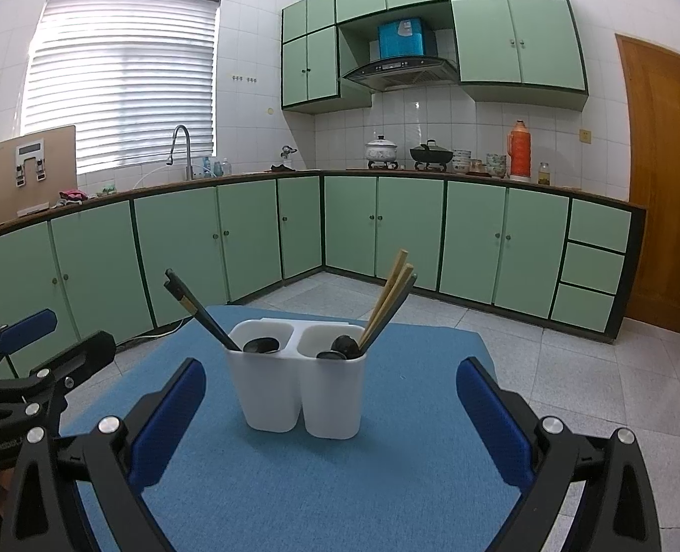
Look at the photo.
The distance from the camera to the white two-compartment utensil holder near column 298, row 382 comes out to 30.5 centimetres.
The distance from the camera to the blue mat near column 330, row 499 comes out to 24.4 centimetres.
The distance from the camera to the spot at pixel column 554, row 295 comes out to 138.3 centimetres.
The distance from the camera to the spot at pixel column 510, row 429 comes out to 7.2 centimetres.
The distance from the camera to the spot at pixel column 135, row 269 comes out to 125.4 centimetres.
